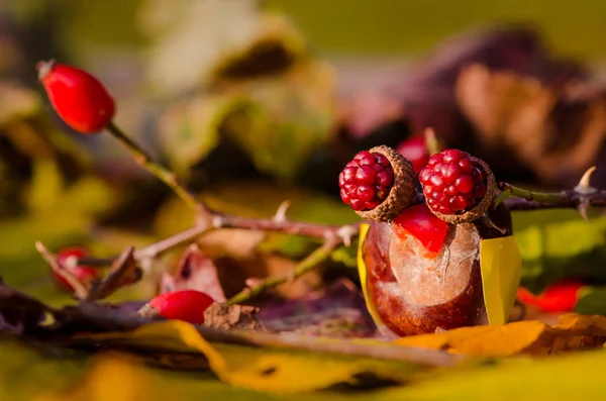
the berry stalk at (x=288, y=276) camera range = 29.2 centimeters
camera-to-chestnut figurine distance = 25.6 centimeters
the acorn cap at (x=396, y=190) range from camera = 25.0 centimeters
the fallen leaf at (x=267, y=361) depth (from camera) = 23.4 centimeters
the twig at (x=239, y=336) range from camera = 24.2 centimeters
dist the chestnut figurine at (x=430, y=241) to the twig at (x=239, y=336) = 5.1 centimeters
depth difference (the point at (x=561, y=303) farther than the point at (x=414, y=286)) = 5.2 centimeters
